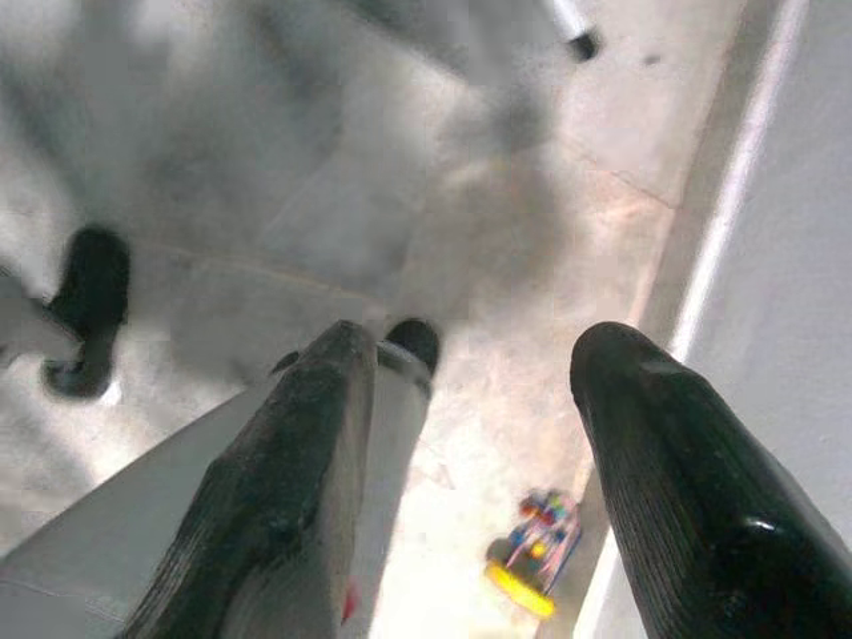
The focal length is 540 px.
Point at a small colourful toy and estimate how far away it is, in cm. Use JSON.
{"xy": [527, 559], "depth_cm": 63.8}
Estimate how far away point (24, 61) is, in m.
0.60
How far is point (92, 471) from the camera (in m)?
0.63
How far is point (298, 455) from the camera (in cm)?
6.2
